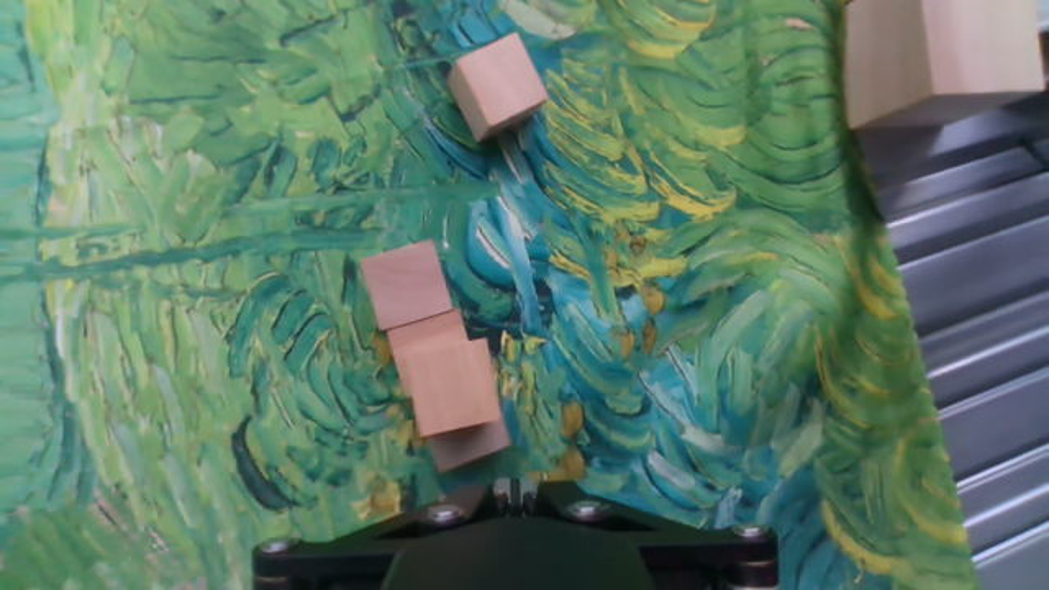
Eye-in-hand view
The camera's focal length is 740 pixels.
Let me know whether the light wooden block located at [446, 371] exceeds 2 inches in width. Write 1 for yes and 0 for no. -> 0
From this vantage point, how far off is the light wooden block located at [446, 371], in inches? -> Depth: 10.6 inches.
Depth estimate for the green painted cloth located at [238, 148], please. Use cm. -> 30.9 centimetres, roughly.
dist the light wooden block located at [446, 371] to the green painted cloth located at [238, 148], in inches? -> Straight line: 5.2 inches.
